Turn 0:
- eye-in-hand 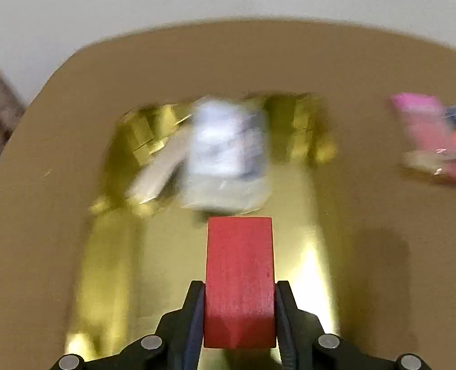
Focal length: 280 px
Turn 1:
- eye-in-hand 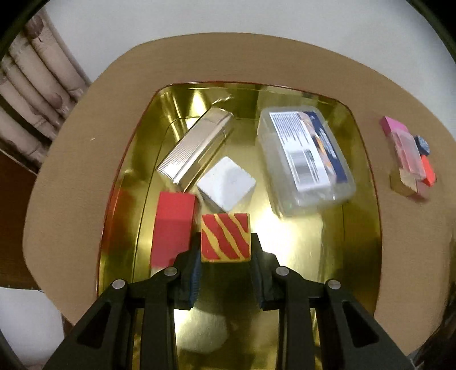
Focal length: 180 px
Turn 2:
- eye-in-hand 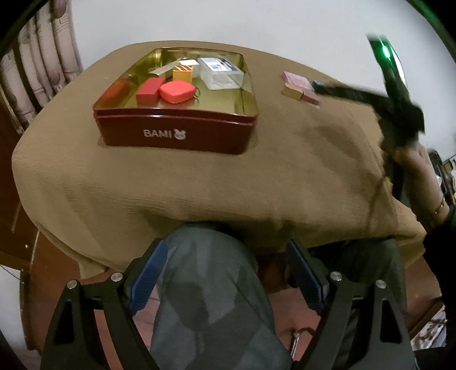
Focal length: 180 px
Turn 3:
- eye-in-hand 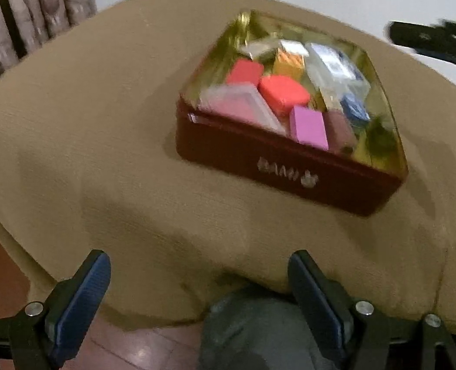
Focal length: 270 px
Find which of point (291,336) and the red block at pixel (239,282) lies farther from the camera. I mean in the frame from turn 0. The red block at pixel (239,282)
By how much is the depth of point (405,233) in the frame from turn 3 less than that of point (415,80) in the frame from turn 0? 8.9 cm
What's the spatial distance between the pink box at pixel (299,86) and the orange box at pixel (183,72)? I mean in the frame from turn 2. 22.9 cm
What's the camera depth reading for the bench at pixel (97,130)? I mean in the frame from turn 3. 22.0 cm
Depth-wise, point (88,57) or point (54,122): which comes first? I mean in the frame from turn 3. Point (54,122)
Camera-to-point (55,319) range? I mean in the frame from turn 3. 5.9 cm
